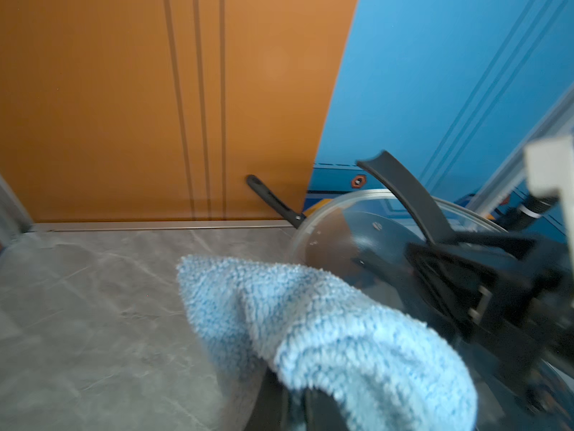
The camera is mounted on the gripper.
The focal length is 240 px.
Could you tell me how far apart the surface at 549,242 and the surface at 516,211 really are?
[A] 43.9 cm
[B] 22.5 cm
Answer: A
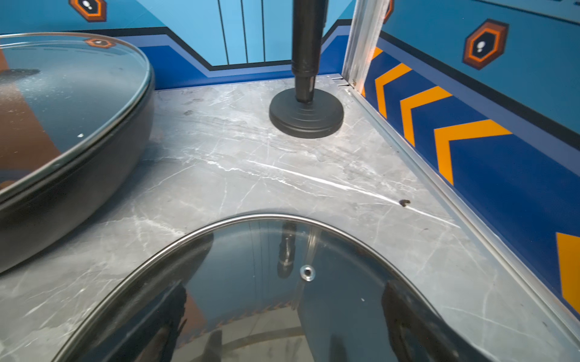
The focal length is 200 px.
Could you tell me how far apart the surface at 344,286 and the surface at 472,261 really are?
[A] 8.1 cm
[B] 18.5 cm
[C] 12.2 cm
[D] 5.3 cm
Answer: C
